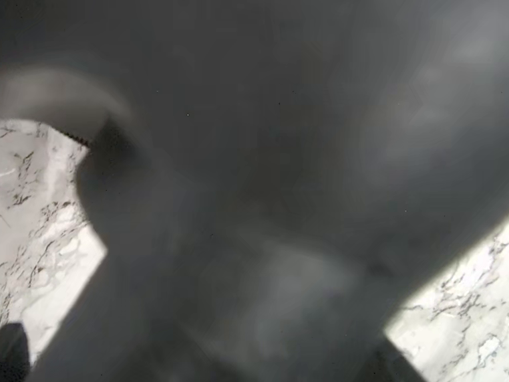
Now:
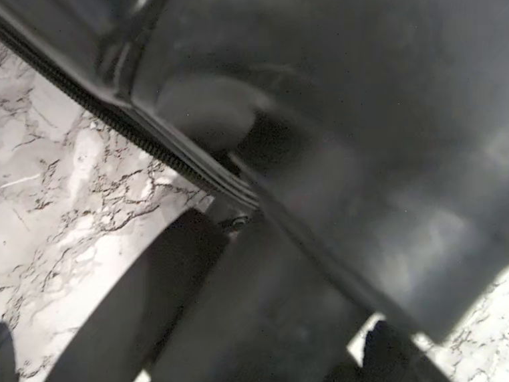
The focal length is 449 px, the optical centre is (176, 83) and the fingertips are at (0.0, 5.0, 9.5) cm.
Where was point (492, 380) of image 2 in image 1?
[505, 344]
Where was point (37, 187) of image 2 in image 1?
[13, 182]
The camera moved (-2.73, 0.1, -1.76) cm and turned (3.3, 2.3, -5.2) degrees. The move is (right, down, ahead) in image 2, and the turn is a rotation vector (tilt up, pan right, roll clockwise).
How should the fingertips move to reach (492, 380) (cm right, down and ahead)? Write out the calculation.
In image 1: (505, 344)
Lens distortion: small
Without the rotation = (505, 344) rotated by (-3.3, -2.3, 5.2) degrees = (464, 401)
Parallax in x = 464 - 492 = -28 px
Pixels from centre = 464 - 176 = 288 px
Depth = (focal length * move right - pixels from centre * move ahead) / parallax = (449 * (-2.73) - 288 * (-1.76)) / (-28) = (-1225.77 - (-506.88)) / (-28) = -718.89 / (-28) = 25.7 cm
Right of the camera ≈ 18.1 cm
Down from the camera ≈ 15.9 cm
From the fingertips = (right, down, depth) - fingertips = (18.1, 15.9, 25.7) - (0.0, 5.0, 9.5) = (18.1, 10.9, 16.2) cm
Between the fingers? no
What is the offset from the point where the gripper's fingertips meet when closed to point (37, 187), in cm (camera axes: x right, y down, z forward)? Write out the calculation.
In image 1: (13, 182)
Lens distortion: small
Without the rotation = (13, 182) rotated by (-3.3, -2.3, 5.2) degrees = (-20, 195)
Parallax in x = -20 - 37 = -57 px
Pixels from centre = -20 - 176 = -196 px
Depth = (focal length * move right - pixels from centre * move ahead) / parallax = (449 * (-2.73) - (-196) * (-1.76)) / (-57) = (-1225.77 - 344.96) / (-57) = -1570.73 / (-57) = 27.6 cm
Right of the camera ≈ -8.6 cm
Down from the camera ≈ 6.0 cm
From the fingertips = (right, down, depth) - fingertips = (-8.6, 6.0, 27.6) - (0.0, 5.0, 9.5) = (-8.6, 1.0, 18.1) cm
Between the fingers? no
